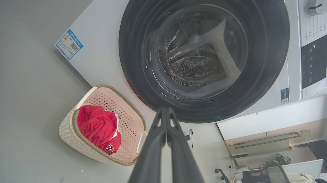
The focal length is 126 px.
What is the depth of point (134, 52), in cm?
36.1
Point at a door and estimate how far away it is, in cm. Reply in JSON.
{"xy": [266, 63], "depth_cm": 31.8}
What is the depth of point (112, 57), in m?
0.41
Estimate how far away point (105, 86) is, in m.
0.42
